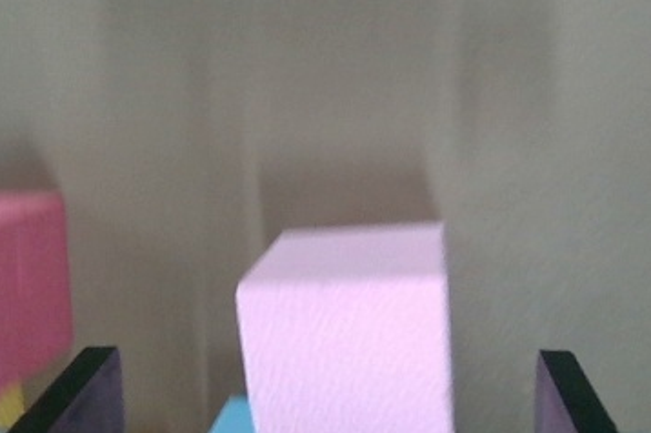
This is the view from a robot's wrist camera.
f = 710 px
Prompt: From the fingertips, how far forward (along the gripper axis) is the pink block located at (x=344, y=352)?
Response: 1.4 inches

